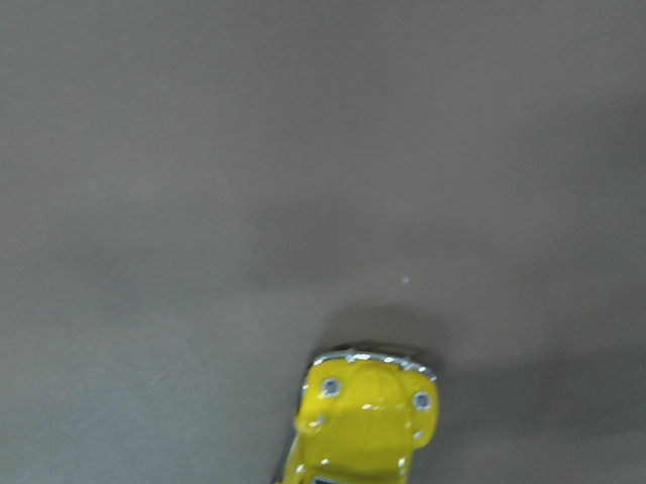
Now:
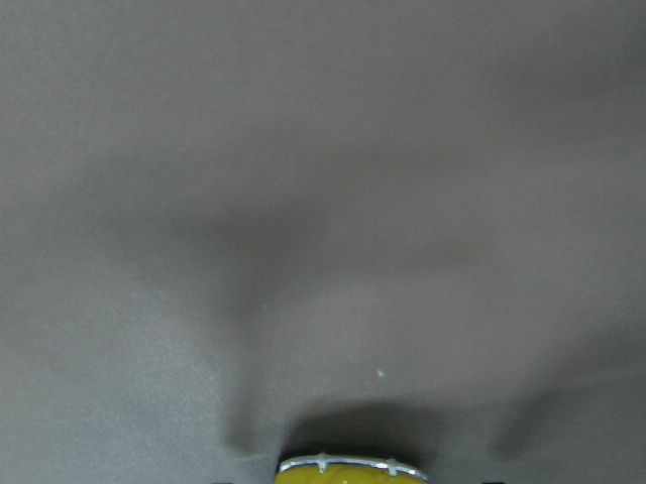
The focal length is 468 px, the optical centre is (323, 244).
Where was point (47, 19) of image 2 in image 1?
out of view
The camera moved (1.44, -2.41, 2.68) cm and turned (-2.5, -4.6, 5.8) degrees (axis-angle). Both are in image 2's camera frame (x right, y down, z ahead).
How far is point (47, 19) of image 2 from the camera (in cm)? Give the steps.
Match in image 1: out of view, so can't triangulate
Depth ~ 8.0 cm
